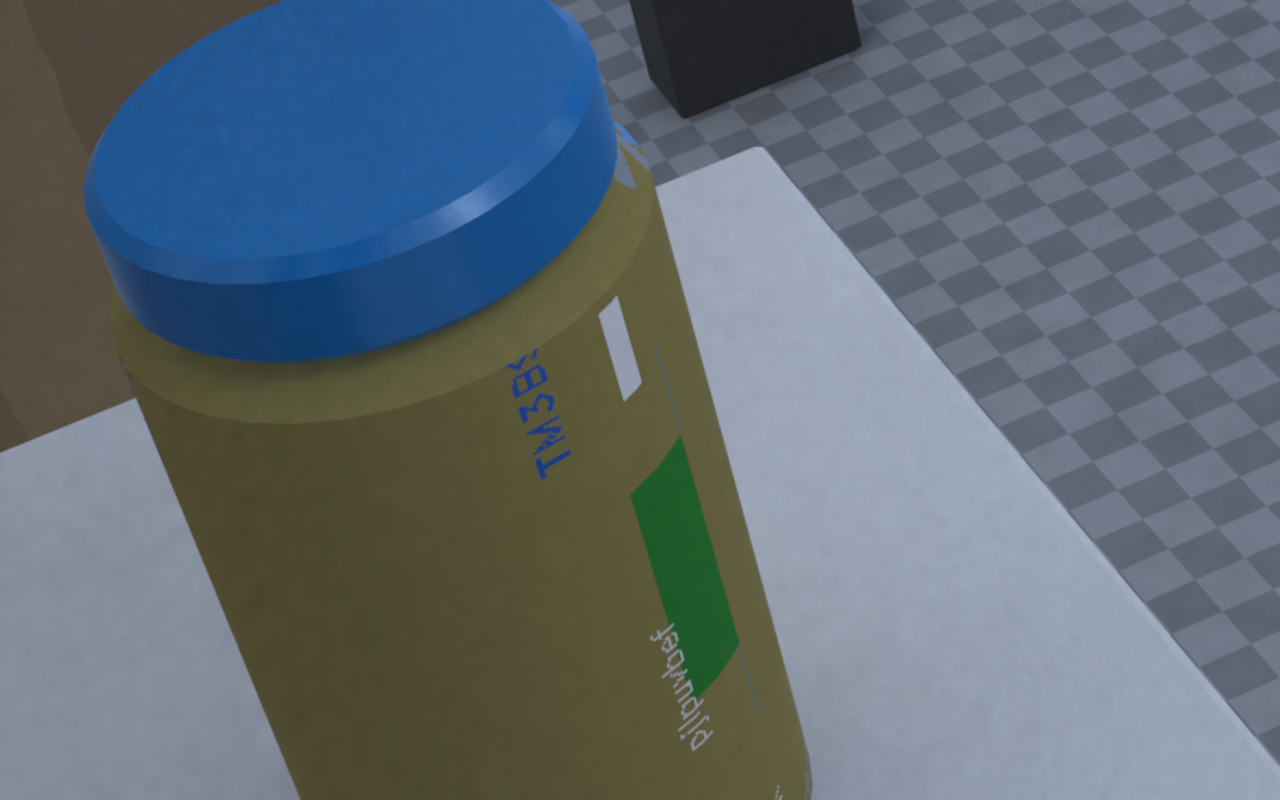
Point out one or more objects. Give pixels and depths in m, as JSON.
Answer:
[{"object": "jar", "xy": [440, 410], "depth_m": 0.365}]

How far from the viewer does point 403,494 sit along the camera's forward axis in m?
0.37

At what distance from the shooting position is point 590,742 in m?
0.40

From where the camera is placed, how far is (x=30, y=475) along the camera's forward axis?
21.87 inches

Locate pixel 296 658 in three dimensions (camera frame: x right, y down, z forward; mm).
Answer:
(-42, 32, 395)

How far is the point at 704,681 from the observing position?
1.335 feet

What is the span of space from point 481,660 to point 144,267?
0.06 metres

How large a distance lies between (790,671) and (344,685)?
0.10 meters

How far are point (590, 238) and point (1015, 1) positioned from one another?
2016 millimetres

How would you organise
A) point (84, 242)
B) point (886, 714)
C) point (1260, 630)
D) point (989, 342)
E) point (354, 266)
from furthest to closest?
point (989, 342) > point (1260, 630) > point (84, 242) > point (886, 714) > point (354, 266)

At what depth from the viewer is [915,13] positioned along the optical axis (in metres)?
2.37

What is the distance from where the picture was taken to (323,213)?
0.36 m

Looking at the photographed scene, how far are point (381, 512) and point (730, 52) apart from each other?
195.5 centimetres

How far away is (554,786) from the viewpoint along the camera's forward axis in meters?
0.40

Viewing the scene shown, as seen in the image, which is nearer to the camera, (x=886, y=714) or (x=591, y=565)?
(x=591, y=565)

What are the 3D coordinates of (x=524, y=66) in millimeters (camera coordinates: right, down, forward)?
(-14, -39, 376)

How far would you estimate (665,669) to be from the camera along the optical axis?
400 millimetres

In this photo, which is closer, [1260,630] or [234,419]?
[234,419]
